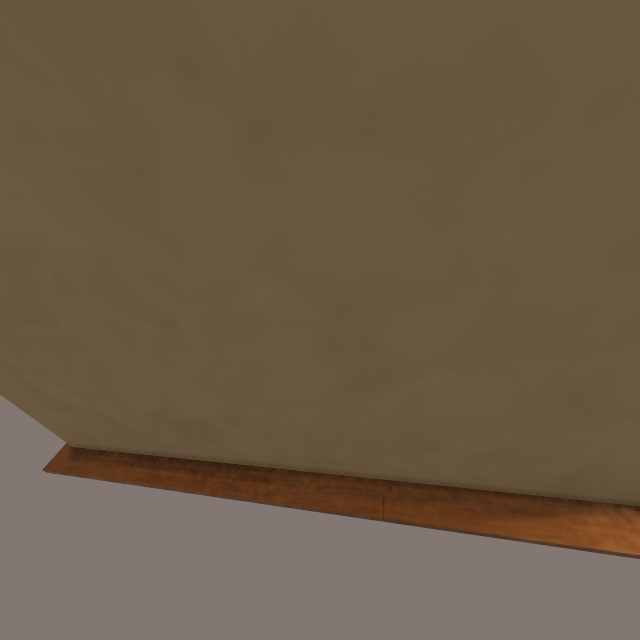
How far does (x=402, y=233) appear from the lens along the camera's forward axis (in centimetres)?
86.4

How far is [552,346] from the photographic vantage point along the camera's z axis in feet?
3.306

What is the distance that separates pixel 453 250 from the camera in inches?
34.10

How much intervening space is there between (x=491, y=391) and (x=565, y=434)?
425 millimetres

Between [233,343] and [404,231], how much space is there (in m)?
0.872

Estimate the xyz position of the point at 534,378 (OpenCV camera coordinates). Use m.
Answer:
(0.810, 0.221, 1.113)

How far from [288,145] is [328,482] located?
6.364 ft

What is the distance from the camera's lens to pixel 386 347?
1.162 meters

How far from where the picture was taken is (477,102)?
649mm

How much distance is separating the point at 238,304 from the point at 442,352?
0.814m

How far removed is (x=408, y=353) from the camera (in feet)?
3.802

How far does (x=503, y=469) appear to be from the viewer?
5.064 ft

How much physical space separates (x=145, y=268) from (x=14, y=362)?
1.529 meters

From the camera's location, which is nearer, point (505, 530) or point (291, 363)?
point (291, 363)

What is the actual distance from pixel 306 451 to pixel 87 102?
6.073ft

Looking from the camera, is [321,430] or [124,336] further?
[321,430]

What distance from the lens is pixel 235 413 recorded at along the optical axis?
1728mm

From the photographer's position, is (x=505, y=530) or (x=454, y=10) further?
(x=505, y=530)

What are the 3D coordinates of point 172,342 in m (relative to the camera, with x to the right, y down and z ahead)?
(-0.708, 0.108, 1.415)

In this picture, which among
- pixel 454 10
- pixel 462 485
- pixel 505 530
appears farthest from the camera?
pixel 462 485

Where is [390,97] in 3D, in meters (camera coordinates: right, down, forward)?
(0.161, -0.508, 0.673)

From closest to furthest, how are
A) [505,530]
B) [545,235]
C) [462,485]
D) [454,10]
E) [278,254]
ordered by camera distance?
[454,10]
[545,235]
[278,254]
[505,530]
[462,485]

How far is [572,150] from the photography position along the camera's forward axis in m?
0.668
